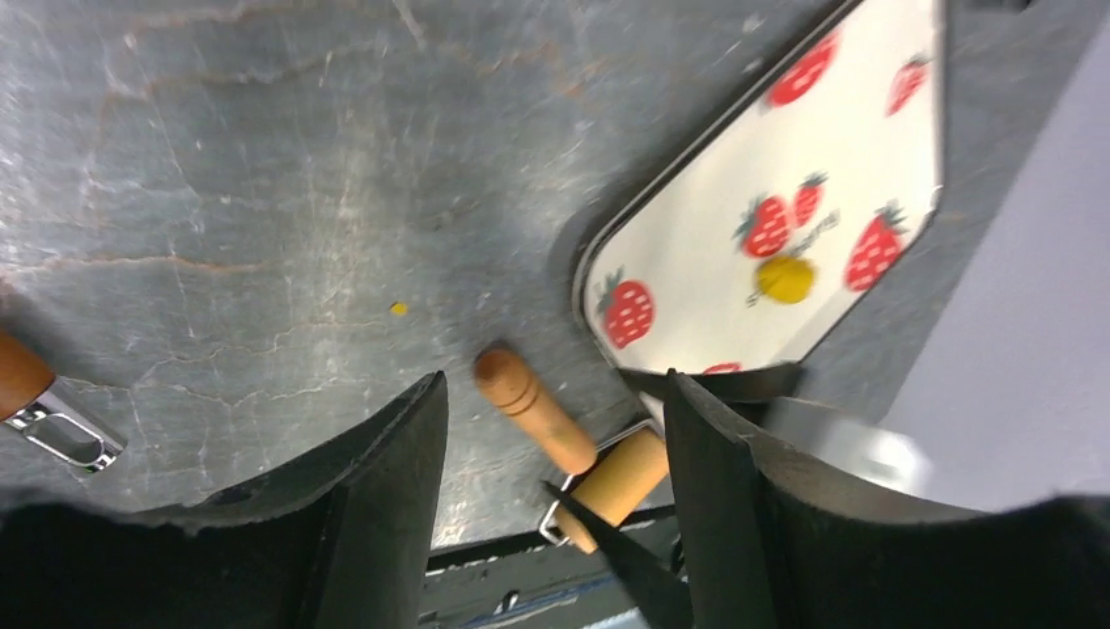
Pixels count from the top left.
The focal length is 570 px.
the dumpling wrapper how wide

0.044 meters

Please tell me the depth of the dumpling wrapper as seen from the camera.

0.423 meters

